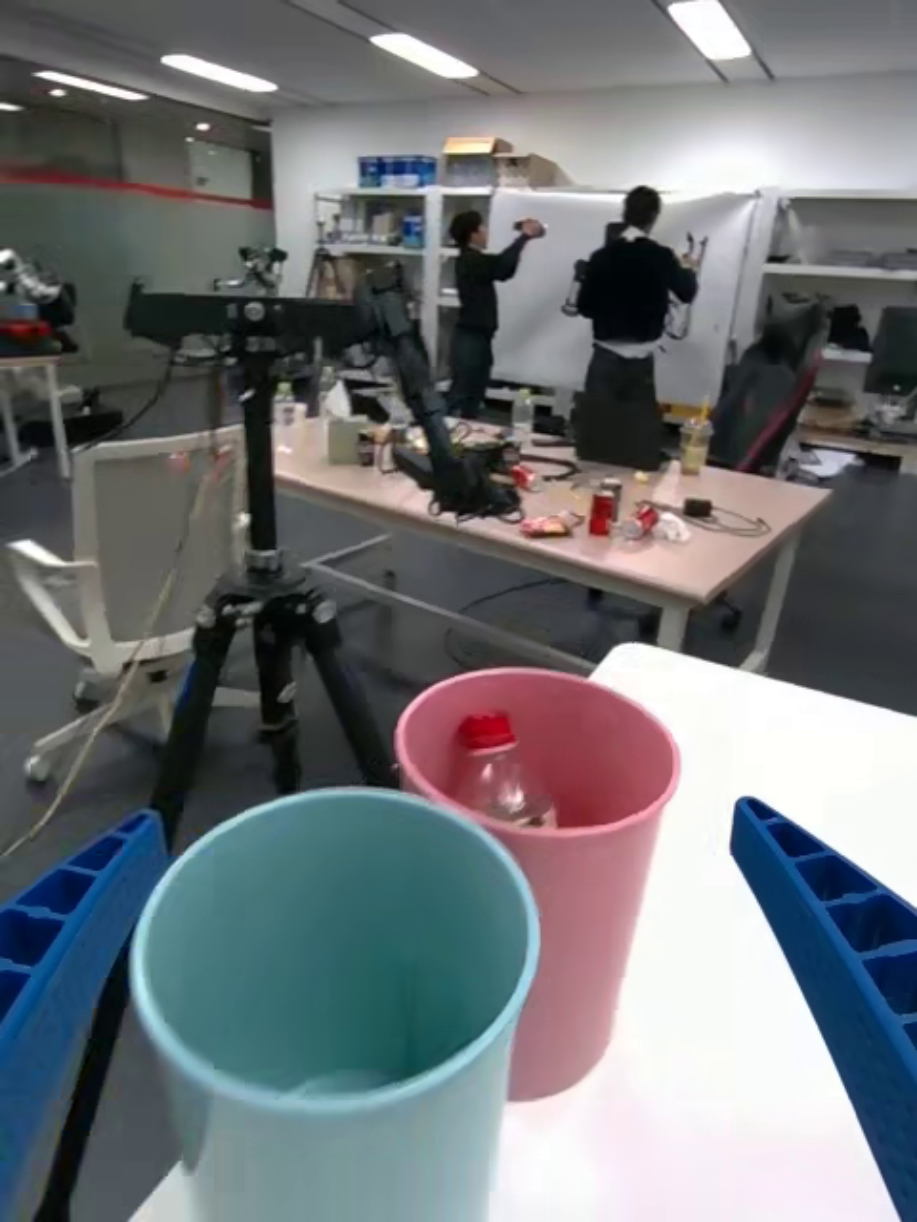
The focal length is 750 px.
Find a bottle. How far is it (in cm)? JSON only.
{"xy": [491, 774], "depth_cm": 48.4}
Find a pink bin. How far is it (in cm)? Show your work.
Location: (610, 774)
Edges: (505, 669), (618, 993)
Size in pixels = √((618 − 505)² + (993 − 669)²) = 343 px
Actual size ≈ 21.4 cm
Depth = focal length × actual size / size in pixels = 750 × 21.4 / 343 = 46.8 cm
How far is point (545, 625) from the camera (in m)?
3.043
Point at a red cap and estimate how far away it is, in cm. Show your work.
Location: (482, 732)
Edges: (461, 735), (510, 727)
Size in pixels = √((510 − 461)² + (735 − 727)²) = 50 px
Actual size ≈ 3.3 cm
Depth = focal length × actual size / size in pixels = 750 × 3.3 / 50 = 49.5 cm
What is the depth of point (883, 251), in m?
5.713
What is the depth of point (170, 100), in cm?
686.8
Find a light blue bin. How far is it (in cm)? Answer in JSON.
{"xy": [325, 1003], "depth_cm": 42.1}
